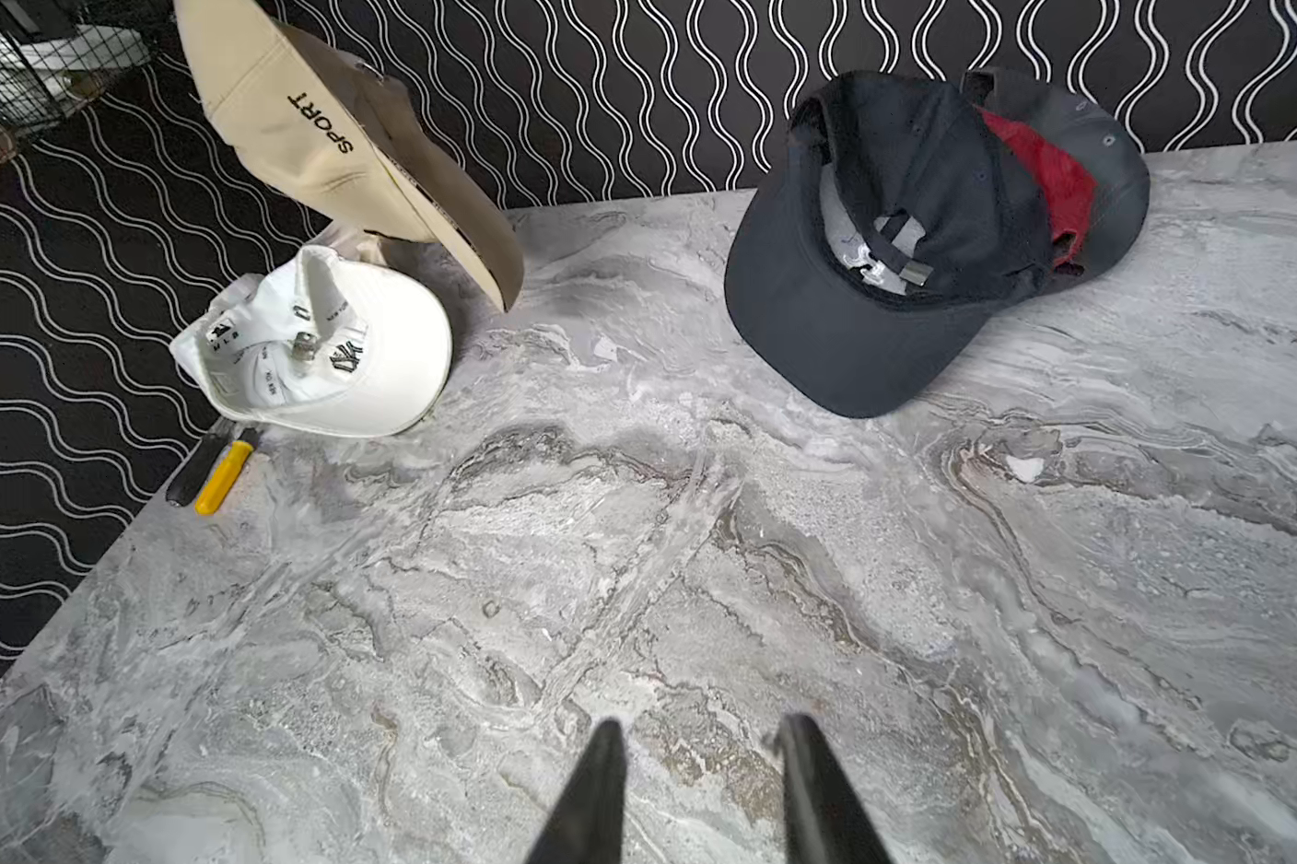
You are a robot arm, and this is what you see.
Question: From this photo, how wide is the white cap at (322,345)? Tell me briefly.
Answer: 236 mm

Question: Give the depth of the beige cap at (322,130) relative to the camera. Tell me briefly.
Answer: 396 mm or so.

